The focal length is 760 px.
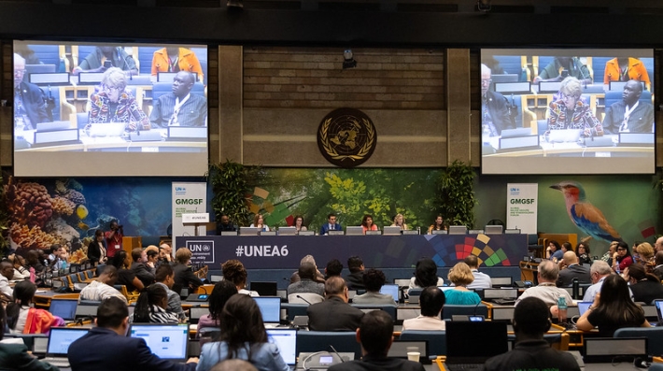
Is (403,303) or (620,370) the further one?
(403,303)

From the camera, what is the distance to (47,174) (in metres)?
16.9

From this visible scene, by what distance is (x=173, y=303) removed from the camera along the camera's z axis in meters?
7.07

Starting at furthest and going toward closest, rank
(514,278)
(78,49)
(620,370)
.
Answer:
(78,49)
(514,278)
(620,370)

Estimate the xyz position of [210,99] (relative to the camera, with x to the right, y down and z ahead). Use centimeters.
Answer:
(-284, -202, 1784)

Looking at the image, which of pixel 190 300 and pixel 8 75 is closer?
pixel 190 300

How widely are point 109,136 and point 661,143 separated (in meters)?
13.2

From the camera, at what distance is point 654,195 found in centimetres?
1895

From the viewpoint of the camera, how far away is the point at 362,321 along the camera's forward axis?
354cm

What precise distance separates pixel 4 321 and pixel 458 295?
4.30m

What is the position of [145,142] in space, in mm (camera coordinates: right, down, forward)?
(-4190, -966, 17094)

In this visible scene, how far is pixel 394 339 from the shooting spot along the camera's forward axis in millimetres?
5551

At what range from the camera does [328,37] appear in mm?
15453

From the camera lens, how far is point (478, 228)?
18.5m

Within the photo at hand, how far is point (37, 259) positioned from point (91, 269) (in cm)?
93

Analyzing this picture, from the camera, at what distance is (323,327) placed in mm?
6012

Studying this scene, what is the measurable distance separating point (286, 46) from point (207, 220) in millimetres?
5004

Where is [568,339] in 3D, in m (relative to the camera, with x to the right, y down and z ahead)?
(1.84, 1.20, 5.92)

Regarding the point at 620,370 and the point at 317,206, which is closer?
the point at 620,370

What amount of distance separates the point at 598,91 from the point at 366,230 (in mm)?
7109

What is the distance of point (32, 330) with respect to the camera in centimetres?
636

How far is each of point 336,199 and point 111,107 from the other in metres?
5.53

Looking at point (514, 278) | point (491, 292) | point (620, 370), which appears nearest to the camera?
point (620, 370)
